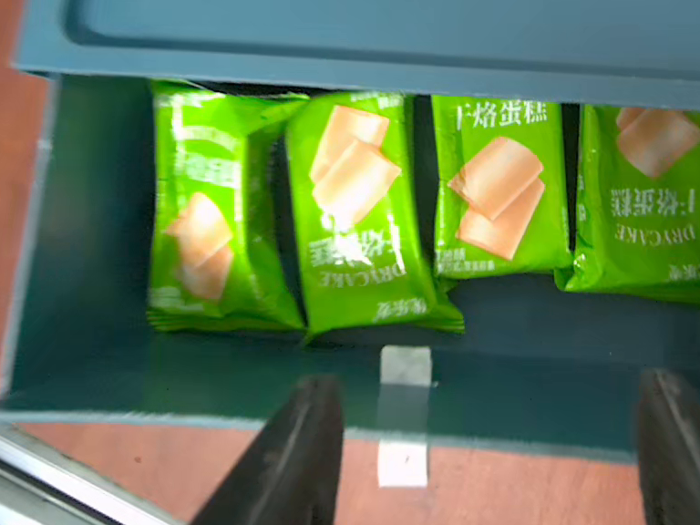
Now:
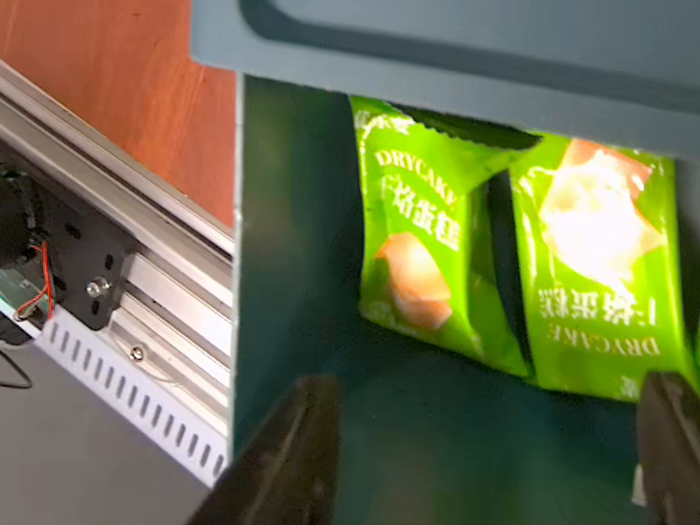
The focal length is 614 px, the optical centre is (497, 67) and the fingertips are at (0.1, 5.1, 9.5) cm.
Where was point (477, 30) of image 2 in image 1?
[247, 29]
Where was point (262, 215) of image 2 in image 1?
[64, 213]
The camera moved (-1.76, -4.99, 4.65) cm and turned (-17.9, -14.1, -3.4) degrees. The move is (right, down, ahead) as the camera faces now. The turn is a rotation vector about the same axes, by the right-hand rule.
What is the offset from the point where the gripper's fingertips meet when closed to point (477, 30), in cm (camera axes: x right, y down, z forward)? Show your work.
Same point in image 1: (247, 29)
Lens distortion: small
Without the rotation = (247, 29) rotated by (17.9, 14.1, 3.4) degrees = (408, -176)
Shift in y = -176 − 30 = -206 px
Pixels from centre = -176 − 67 = -243 px
Depth = (focal length × move down − pixels from centre × move ahead) ÷ shift = (614 × (-4.99) − (-243) × 4.65) ÷ (-206) = (-3063.86 − (-1129.95)) ÷ (-206) = -1933.91 ÷ (-206) = 9.4 cm
Right of the camera = (x − centre x) × depth ÷ focal length = (477 − 497) × 9.4 ÷ 614 = -0.3 cm
Down from the camera = (y − centre y) × depth ÷ focal length = (30 − 67) × 9.4 ÷ 614 = -0.6 cm
Offset = (right, down, depth) − fingertips = (-0.3, -0.6, 9.4) − (0.1, 5.1, 9.5) = (-0.4, -5.7, -0.1) cm
If I closed now, would that point be between the fingertips? no
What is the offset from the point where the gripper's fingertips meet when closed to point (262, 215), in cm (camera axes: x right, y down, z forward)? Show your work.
Same point in image 1: (64, 213)
Lens distortion: small
Without the rotation = (64, 213) rotated by (17.9, 14.1, 3.4) degrees = (264, -6)
Shift in y = -6 − 215 = -221 px
Pixels from centre = -6 − 67 = -73 px
Depth = (focal length × move down − pixels from centre × move ahead) ÷ shift = (614 × (-4.99) − (-73) × 4.65) ÷ (-221) = (-3063.86 − (-339.45)) ÷ (-221) = -2724.41 ÷ (-221) = 12.3 cm
Right of the camera ≈ -4.7 cm
Down from the camera ≈ 2.8 cm
Offset = (right, down, depth) − fingertips = (-4.7, 2.8, 12.3) − (0.1, 5.1, 9.5) = (-4.8, -2.3, 2.8) cm
If I closed now, would that point be between the fingertips? no
